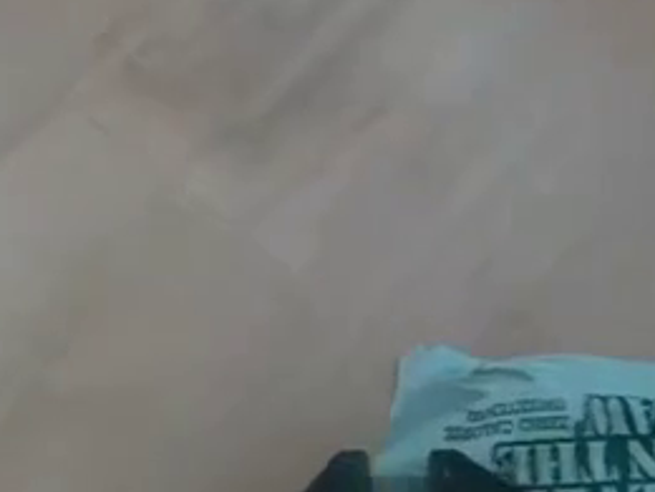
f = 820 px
The distance from the sweetener packet at (626, 478) to point (238, 122) is 7.2 centimeters.
From the viewpoint of this photo, the sweetener packet at (626, 478) is 9.7 centimeters away.
The 3D distance between point (303, 425) and point (648, 468) comes to 4.4 centimeters.
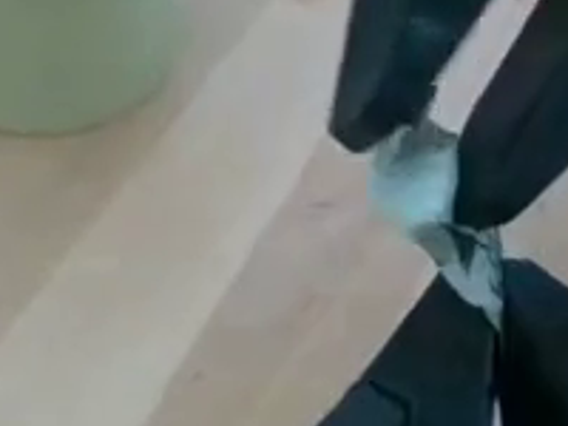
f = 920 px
The distance from point (433, 149) to point (543, 95) is 1.3 centimeters.
From the viewpoint of this photo, point (433, 149) is 9.4 centimeters away.
The 3D distance between point (288, 401) and point (197, 308) comes to 3.8 centimeters.
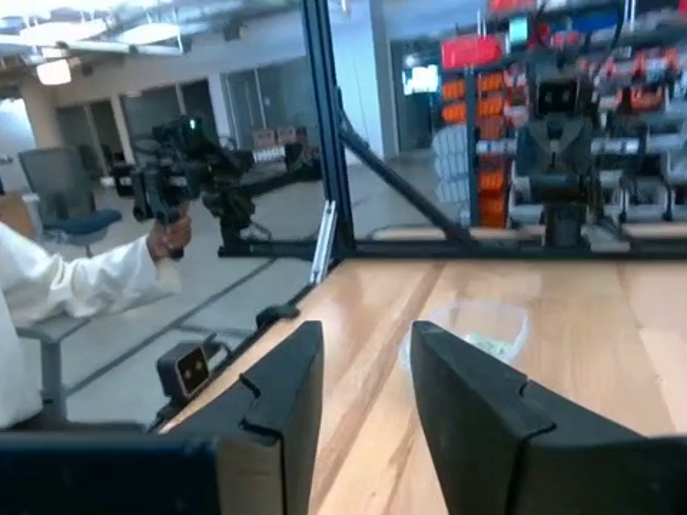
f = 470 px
The distance from the bin at (483, 329) to the white sleeve at (115, 281) is 52.6 centimeters.
From the viewpoint of this photo, the bin at (483, 329) is 53.5 centimeters away.
The 3D distance between point (527, 229) and point (570, 62) comes to 29.1 centimeters.
